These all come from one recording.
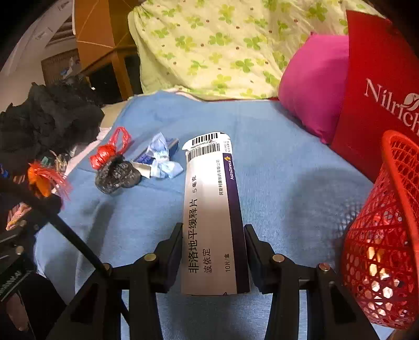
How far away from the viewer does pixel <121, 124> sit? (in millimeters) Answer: Roughly 548 millimetres
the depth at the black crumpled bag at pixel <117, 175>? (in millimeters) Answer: Roughly 263 millimetres
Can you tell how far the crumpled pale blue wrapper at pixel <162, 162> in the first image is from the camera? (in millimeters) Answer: Roughly 262 millimetres
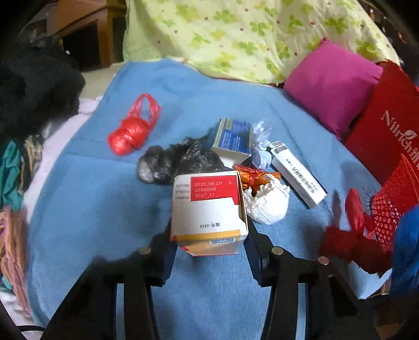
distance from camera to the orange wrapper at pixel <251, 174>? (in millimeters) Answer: Roughly 211 millimetres
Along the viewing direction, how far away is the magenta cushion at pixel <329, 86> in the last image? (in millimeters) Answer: Roughly 331 millimetres
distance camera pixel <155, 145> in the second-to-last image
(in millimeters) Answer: Roughly 247 millimetres
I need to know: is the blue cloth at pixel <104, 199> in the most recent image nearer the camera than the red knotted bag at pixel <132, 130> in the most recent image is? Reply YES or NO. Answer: YES
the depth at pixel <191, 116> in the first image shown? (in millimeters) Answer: Roughly 508 millimetres
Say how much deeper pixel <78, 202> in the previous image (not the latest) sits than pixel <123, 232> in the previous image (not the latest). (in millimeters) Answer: Roughly 64 millimetres
